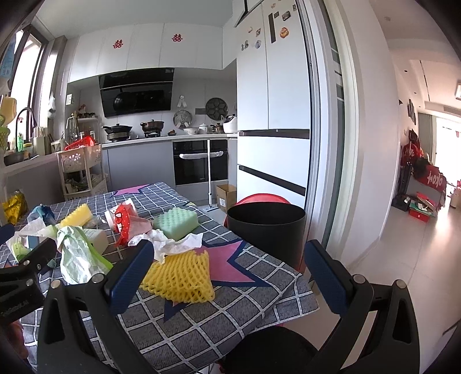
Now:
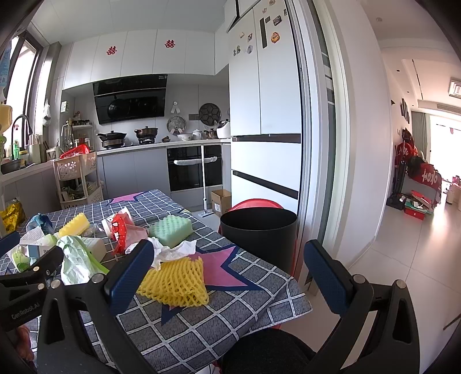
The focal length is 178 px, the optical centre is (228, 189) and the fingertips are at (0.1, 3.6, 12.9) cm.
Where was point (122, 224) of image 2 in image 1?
[126, 215]
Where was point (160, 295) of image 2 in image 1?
[163, 290]
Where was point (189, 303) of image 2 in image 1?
[193, 299]
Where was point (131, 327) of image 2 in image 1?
[132, 323]
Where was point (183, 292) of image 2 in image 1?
[188, 287]
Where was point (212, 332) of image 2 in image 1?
[217, 330]
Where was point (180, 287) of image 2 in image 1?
[185, 282]
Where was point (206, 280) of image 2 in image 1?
[212, 275]
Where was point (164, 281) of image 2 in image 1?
[167, 275]
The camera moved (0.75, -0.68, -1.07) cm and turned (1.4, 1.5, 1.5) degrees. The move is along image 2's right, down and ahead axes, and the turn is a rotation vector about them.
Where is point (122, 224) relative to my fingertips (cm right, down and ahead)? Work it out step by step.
In image 1: (126, 215)
Lens distortion: too large to triangulate
Depth by eye ≈ 28.9 cm
Right of the camera ≈ -19.9 cm
Down from the camera ≈ 6.7 cm
From the fingertips = (right, down, depth) - fingertips = (-19.9, 6.7, 28.9) - (0.1, 3.6, 12.9) = (-20.0, 3.1, 16.0) cm
Between the fingers? no
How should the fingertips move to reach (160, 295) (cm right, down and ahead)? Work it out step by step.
In image 1: (163, 290)
Lens distortion: too large to triangulate
Depth by eye ≈ 20.9 cm
Right of the camera ≈ -9.8 cm
Down from the camera ≈ 15.3 cm
From the fingertips = (right, down, depth) - fingertips = (-9.8, 15.3, 20.9) - (0.1, 3.6, 12.9) = (-9.9, 11.7, 8.0) cm
Between the fingers? no
